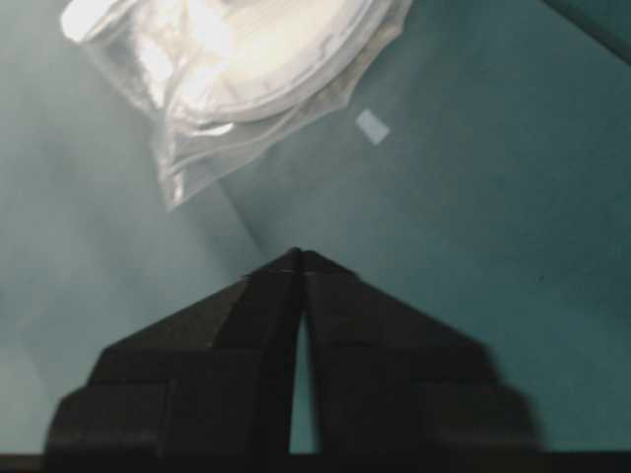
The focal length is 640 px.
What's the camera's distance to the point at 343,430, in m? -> About 0.077 m
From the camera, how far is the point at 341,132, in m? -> About 0.307 m
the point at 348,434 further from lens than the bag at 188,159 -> No
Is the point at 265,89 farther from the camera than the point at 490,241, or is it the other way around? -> The point at 265,89
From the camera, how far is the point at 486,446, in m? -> About 0.075 m
